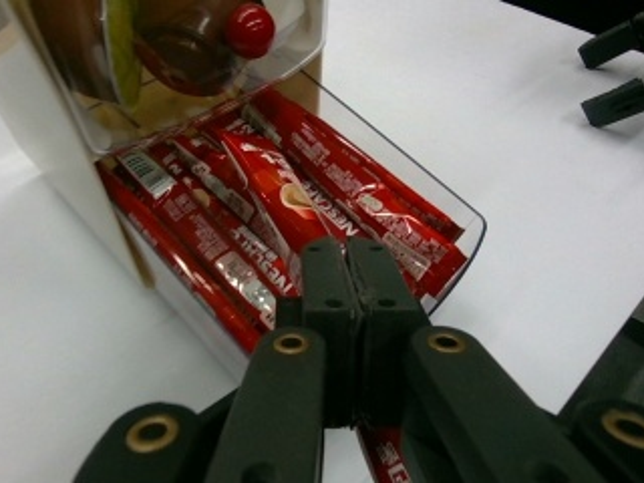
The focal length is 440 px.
Of point (x=45, y=272) and point (x=31, y=63), the one with the larger depth is point (x=45, y=272).
The distance from the camera to point (x=125, y=85) is 5.9 inches.
Relative to the camera, point (x=524, y=131) is deeper than point (x=75, y=155) by 7.2 inches.
The Euclidean distance from point (x=45, y=272) to point (x=125, y=85) measures 5.9 inches.
